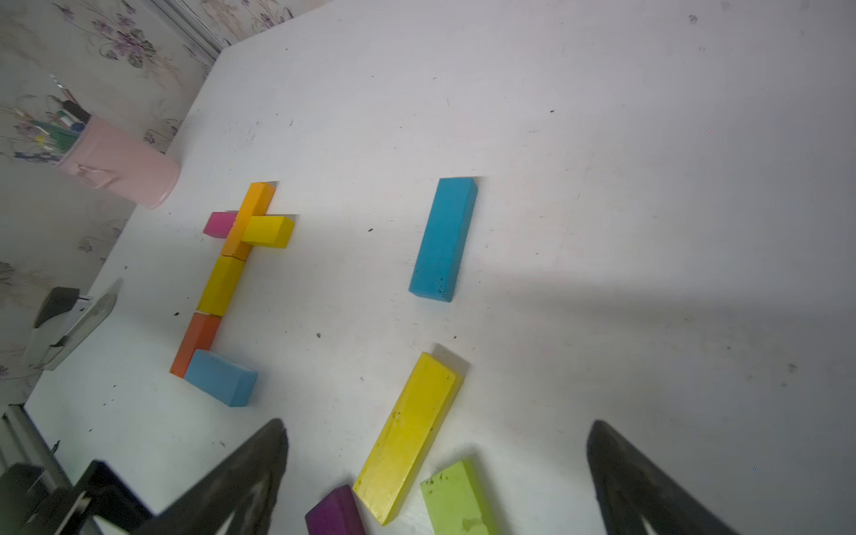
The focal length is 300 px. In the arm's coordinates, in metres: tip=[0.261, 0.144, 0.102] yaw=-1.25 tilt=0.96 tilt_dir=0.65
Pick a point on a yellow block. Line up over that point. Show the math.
Yellow block: at (423, 404)
Spot straight below the gripper: (501, 426)
Gap right in the image ≈ -0.045 m
Gap up in the image ≈ 0.012 m
Image right, in the arm's axes = (cos(yaw), sin(yaw)) = (cos(-1.25), sin(-1.25)) = (0.315, -0.949)
Image up, in the arm's axes = (-sin(yaw), cos(yaw)) = (0.949, 0.315)
Move = gap right · image right + gap up · image up = -0.045 · (0.315, -0.949) + 0.012 · (0.949, 0.315) = (-0.003, 0.046) m
Goal = tip + move = (0.261, 0.144) + (-0.003, 0.046) = (0.258, 0.190) m
Length of the move = √((-0.003)² + 0.046²) = 0.046 m
Lined up already (within 0.02 m)? 0.046 ≥ 0.02, so no
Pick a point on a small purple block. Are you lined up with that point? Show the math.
Small purple block: at (334, 517)
Spot straight below the gripper: (501, 426)
Gap right in the image ≈ -0.107 m
Gap up in the image ≈ -0.050 m
Image right, in the arm's axes = (cos(yaw), sin(yaw)) = (cos(-1.25), sin(-1.25)) = (0.315, -0.949)
Image up, in the arm's axes = (-sin(yaw), cos(yaw)) = (0.949, 0.315)
Move = gap right · image right + gap up · image up = -0.107 · (0.315, -0.949) + (-0.050) · (0.949, 0.315) = (-0.081, 0.086) m
Goal = tip + move = (0.261, 0.144) + (-0.081, 0.086) = (0.180, 0.230) m
Length of the move = √((-0.081)² + 0.086²) = 0.118 m
Lined up (within 0.02 m)? 0.118 ≥ 0.02, so no
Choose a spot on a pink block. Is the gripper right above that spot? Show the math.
Pink block: at (221, 220)
Spot straight below the gripper: (501, 426)
Gap right in the image ≈ -0.335 m
Gap up in the image ≈ 0.213 m
Image right, in the arm's axes = (cos(yaw), sin(yaw)) = (cos(-1.25), sin(-1.25)) = (0.315, -0.949)
Image up, in the arm's axes = (-sin(yaw), cos(yaw)) = (0.949, 0.315)
Move = gap right · image right + gap up · image up = -0.335 · (0.315, -0.949) + 0.213 · (0.949, 0.315) = (0.097, 0.385) m
Goal = tip + move = (0.261, 0.144) + (0.097, 0.385) = (0.358, 0.529) m
Length of the move = √(0.097² + 0.385²) = 0.397 m
Lined up (within 0.02 m)? 0.397 ≥ 0.02, so no
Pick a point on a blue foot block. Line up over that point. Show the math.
Blue foot block: at (438, 261)
Spot straight below the gripper: (501, 426)
Gap right in the image ≈ -0.032 m
Gap up in the image ≈ 0.099 m
Image right, in the arm's axes = (cos(yaw), sin(yaw)) = (cos(-1.25), sin(-1.25)) = (0.315, -0.949)
Image up, in the arm's axes = (-sin(yaw), cos(yaw)) = (0.949, 0.315)
Move = gap right · image right + gap up · image up = -0.032 · (0.315, -0.949) + 0.099 · (0.949, 0.315) = (0.084, 0.062) m
Goal = tip + move = (0.261, 0.144) + (0.084, 0.062) = (0.345, 0.206) m
Length of the move = √(0.084² + 0.062²) = 0.104 m
Lined up already (within 0.02 m)? 0.104 ≥ 0.02, so no
